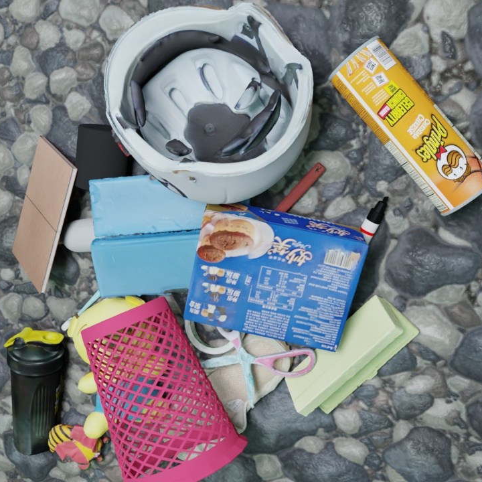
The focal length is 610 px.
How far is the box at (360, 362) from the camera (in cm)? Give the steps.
Edges: (296, 410), (400, 312)
True span across the view ≈ 19.5 cm
Span in pixels = √((400 - 296)² + (410 - 312)²) = 143 px
Distance = focal length · true span / span in pixels = 610 · 19.5 / 143 = 83.2 cm
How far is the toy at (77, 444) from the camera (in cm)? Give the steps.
Edges: (49, 433), (103, 457)
True span across the view ≈ 10.1 cm
Span in pixels = √((103 - 49)² + (457 - 433)²) = 59 px
Distance = focal length · true span / span in pixels = 610 · 10.1 / 59 = 104.4 cm
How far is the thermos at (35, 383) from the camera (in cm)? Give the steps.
Edges: (28, 327), (40, 453)
True span across the view ≈ 21.6 cm
Span in pixels = √((40 - 28)² + (453 - 327)²) = 127 px
Distance = focal length · true span / span in pixels = 610 · 21.6 / 127 = 103.7 cm
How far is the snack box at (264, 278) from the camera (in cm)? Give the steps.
Edges: (195, 254), (355, 291)
True span across the view ≈ 21.3 cm
Span in pixels = √((355 - 195)² + (291 - 254)²) = 164 px
Distance = focal length · true span / span in pixels = 610 · 21.3 / 164 = 79.2 cm
